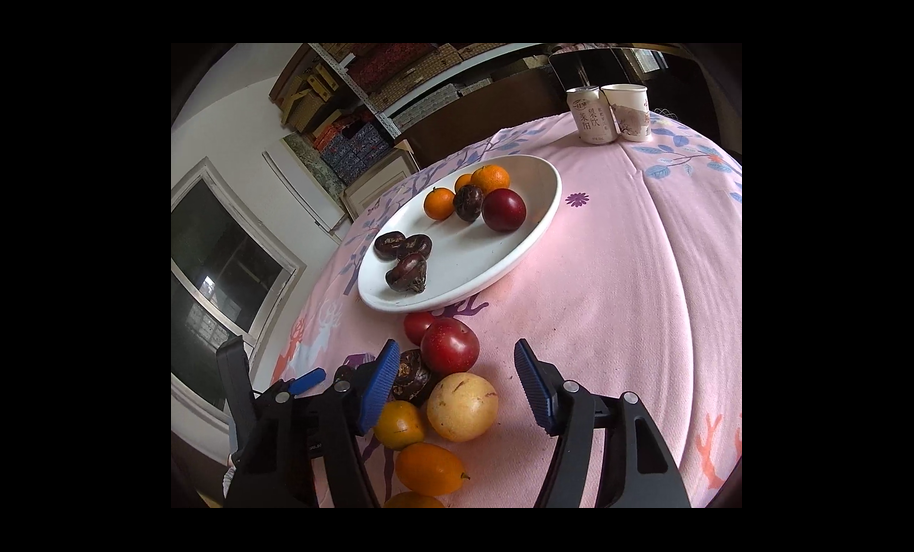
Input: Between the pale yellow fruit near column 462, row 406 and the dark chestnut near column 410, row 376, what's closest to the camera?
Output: The pale yellow fruit
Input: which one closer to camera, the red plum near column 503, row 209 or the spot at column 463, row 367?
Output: The spot at column 463, row 367
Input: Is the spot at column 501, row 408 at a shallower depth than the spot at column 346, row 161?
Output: Yes
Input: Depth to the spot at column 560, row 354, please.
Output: 11.9 centimeters
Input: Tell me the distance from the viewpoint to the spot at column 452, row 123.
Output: 90.0 centimeters
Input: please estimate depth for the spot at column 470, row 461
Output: 10.4 centimeters
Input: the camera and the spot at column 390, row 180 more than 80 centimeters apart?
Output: Yes
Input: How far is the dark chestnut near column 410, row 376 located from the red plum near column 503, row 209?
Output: 15.2 centimeters
